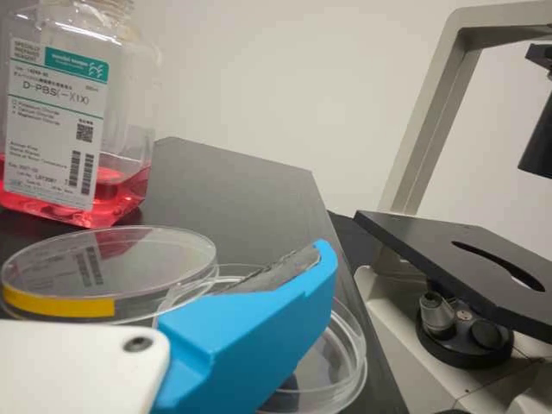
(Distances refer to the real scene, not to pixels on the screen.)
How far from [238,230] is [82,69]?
0.15 meters

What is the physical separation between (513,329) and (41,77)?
0.30m

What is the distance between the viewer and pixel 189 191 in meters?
0.35

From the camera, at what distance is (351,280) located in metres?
0.26

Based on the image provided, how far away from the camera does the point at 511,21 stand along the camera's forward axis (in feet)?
1.02

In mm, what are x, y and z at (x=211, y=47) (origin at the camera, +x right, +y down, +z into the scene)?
(-140, -372, 875)

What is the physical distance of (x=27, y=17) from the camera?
0.20 m

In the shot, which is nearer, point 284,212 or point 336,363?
point 336,363

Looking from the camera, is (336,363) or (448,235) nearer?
(336,363)

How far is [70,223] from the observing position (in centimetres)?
23.6

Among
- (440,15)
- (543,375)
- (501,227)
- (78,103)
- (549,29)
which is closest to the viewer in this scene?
(78,103)

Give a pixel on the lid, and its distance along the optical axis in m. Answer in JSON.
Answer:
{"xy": [341, 354], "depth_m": 0.172}

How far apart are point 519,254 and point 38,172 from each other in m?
0.38

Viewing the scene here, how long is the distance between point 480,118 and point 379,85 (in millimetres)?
247

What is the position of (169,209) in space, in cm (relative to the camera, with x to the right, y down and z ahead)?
(-8.2, 0.1, 29.8)

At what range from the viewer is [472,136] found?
0.88m

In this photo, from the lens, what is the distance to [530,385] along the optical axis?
0.27 m

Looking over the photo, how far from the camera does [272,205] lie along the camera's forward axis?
1.216 ft
